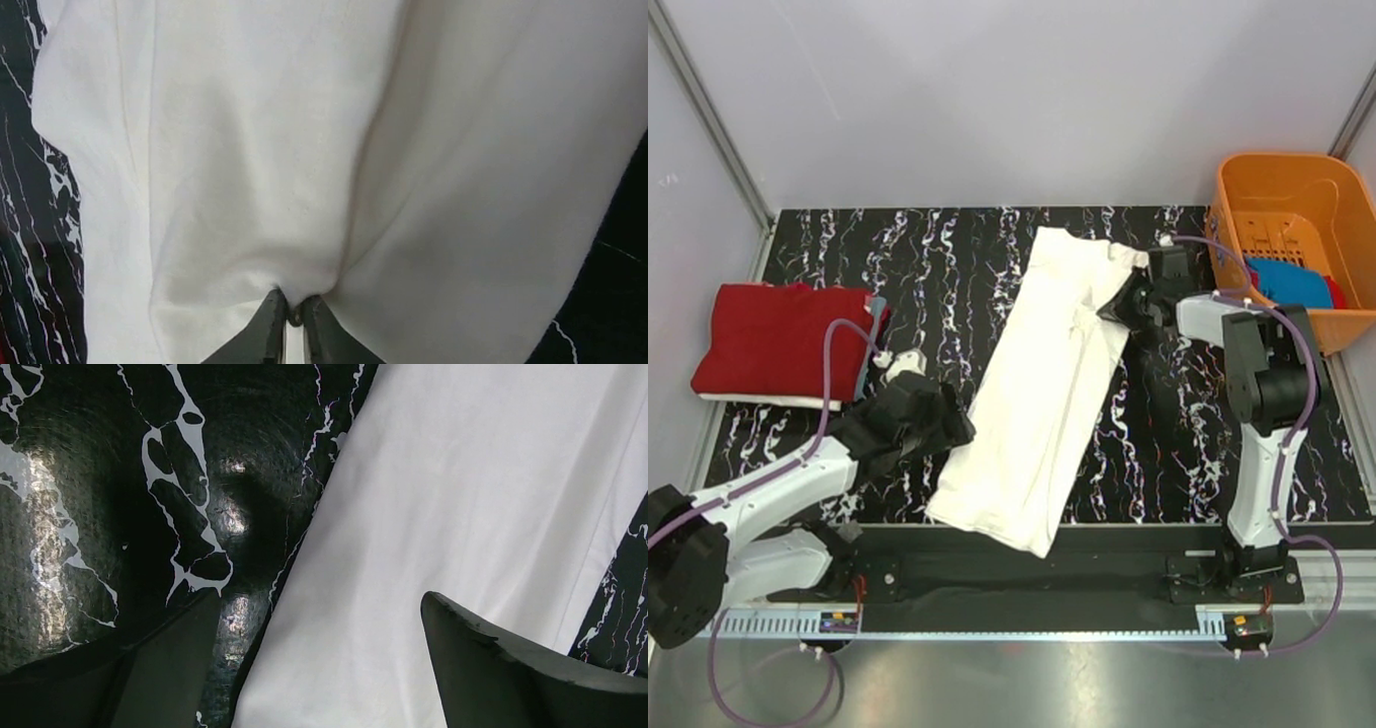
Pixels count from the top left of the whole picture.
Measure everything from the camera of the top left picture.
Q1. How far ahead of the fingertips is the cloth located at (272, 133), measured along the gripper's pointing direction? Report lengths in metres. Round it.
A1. Still 0.04m.

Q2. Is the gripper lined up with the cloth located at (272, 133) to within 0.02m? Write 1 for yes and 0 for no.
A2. 0

